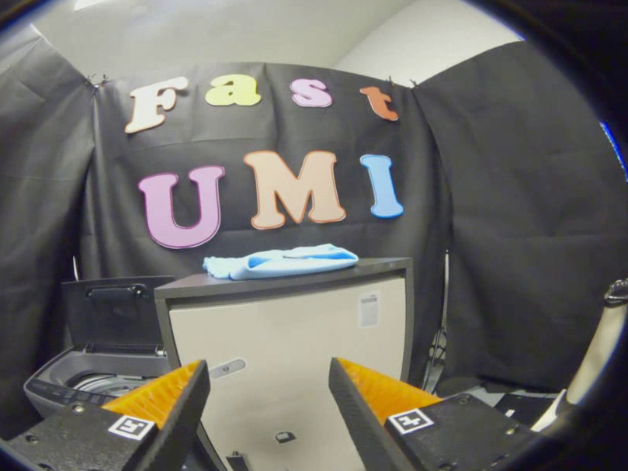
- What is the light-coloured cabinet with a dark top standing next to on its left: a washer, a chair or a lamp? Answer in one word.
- Washer
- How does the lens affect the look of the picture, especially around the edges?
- The wide-angle lens bends straight lines and leaves dark, curved corners.
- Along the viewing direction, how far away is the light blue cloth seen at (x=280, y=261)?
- 32.7 centimeters, roughly.
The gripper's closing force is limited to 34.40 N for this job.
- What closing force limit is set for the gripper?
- 34.40 N
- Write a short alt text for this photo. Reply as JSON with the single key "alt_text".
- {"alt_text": "Wide-angle view past two orange-lined gripper fingers toward a pale cabinet in front of a black curtain with colourful letters on it."}
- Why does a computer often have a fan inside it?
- A fan moves air over the hot parts so that they do not overheat.
